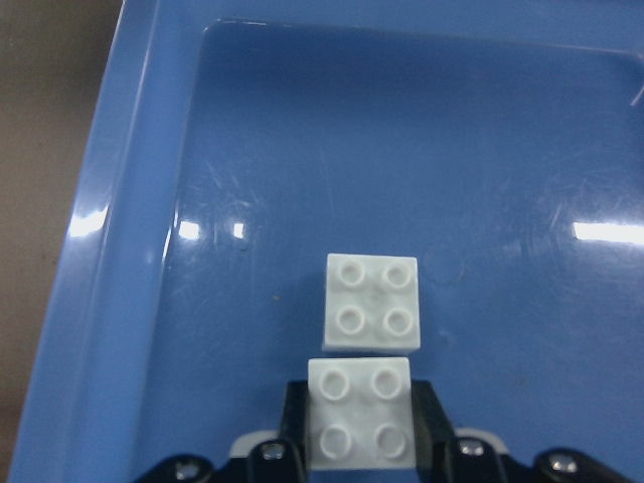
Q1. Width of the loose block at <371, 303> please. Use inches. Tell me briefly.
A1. It measures about 1.3 inches.

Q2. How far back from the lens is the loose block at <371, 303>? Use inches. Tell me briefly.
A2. The loose block at <371, 303> sits about 6.1 inches away.

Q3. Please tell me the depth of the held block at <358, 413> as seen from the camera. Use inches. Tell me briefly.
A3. Roughly 5.4 inches.

